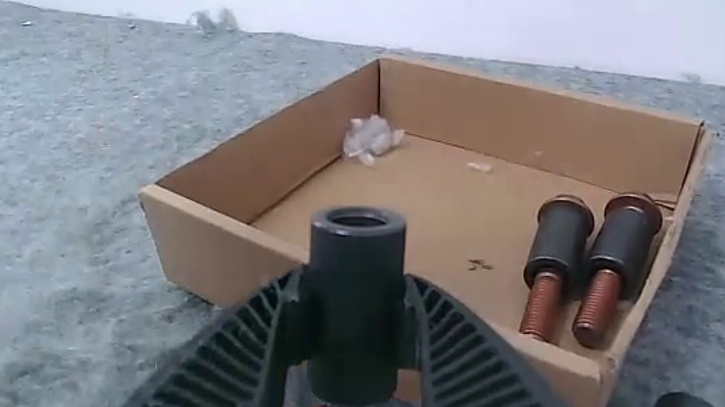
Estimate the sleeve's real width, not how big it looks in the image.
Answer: 1.7 centimetres
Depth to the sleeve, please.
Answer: 11.7 centimetres
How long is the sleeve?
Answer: 4.0 centimetres
